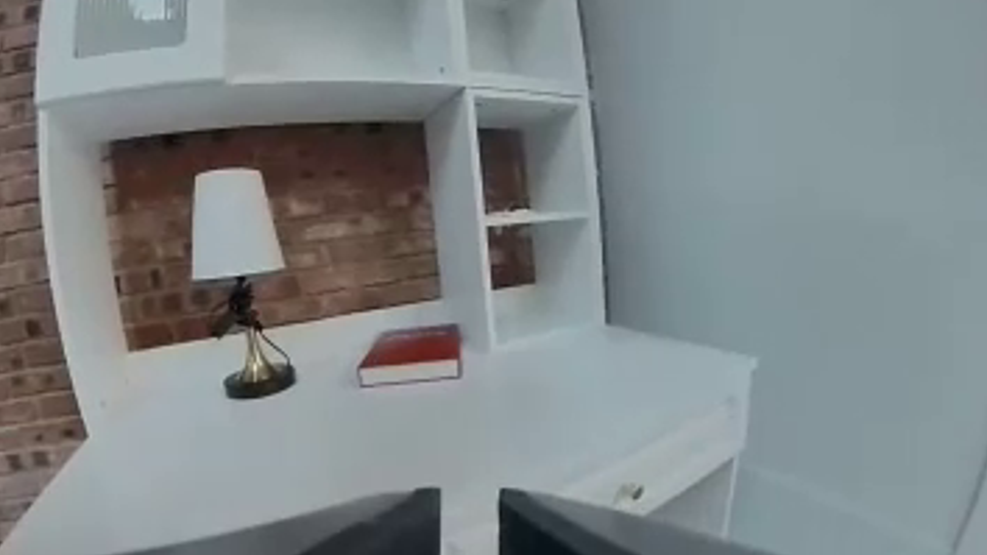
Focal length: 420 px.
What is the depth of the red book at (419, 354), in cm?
73.8
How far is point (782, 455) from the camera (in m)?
0.823
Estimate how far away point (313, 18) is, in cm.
81.4
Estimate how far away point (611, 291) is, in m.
1.277
